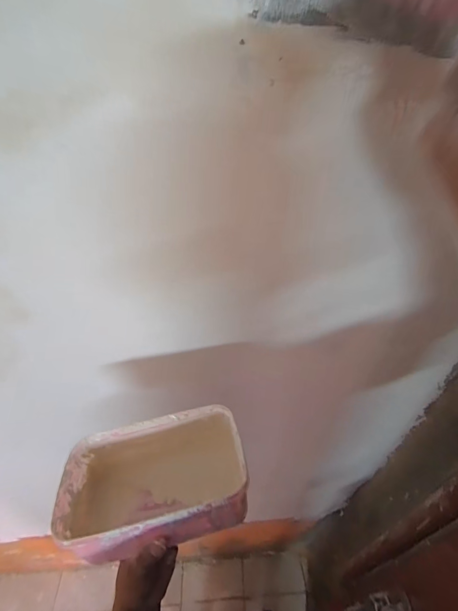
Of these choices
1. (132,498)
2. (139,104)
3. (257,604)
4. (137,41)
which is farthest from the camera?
(257,604)

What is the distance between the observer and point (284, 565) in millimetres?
1535

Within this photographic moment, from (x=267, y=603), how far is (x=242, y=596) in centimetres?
12.7

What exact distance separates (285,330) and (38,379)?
150.6cm

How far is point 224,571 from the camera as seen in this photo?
4.922 ft

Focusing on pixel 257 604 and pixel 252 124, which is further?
pixel 257 604

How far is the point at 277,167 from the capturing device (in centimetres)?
31.0

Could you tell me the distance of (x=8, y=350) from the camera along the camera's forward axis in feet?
4.328

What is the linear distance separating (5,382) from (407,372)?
5.361 feet

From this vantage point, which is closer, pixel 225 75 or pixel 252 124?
pixel 225 75

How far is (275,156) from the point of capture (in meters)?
0.303

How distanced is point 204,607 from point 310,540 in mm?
591

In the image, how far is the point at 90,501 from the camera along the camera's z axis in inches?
13.22

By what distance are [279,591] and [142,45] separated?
205.7cm

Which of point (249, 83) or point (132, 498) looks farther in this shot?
point (132, 498)

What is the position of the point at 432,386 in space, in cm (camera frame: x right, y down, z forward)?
(41.8, 16.6, 62.0)

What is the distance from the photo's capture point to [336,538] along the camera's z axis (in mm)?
1335

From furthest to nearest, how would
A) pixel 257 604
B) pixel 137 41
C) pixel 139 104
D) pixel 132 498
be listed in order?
pixel 257 604
pixel 132 498
pixel 139 104
pixel 137 41

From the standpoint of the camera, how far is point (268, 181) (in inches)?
12.60

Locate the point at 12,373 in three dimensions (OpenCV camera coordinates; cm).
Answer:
(-100.4, 31.4, 139.8)

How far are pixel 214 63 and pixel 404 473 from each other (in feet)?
3.168

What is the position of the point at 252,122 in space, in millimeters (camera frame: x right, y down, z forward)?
(22, -171, 283)

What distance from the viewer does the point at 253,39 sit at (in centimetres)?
24.1
